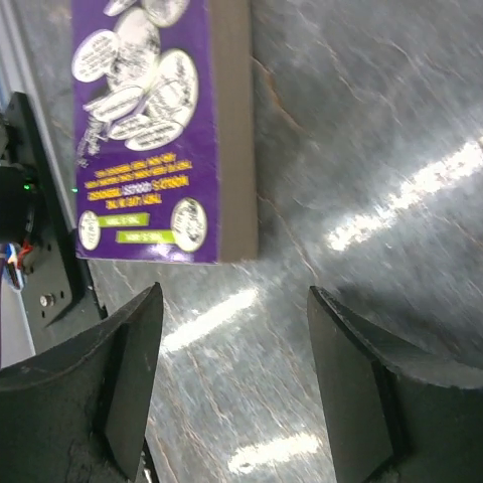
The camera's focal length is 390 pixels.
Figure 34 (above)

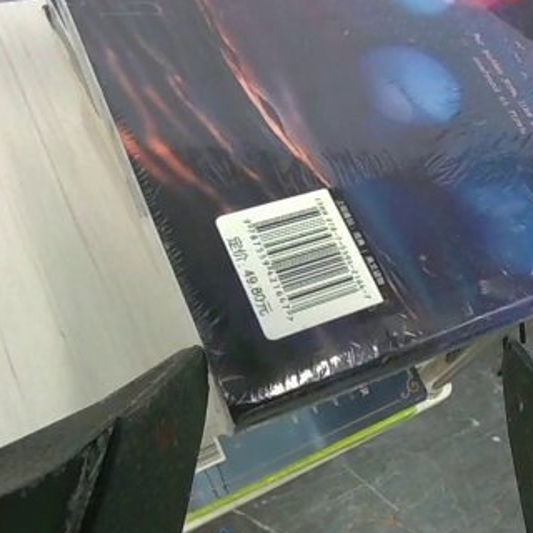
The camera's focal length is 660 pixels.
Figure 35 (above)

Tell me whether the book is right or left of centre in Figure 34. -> left
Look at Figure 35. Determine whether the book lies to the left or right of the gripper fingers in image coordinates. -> right
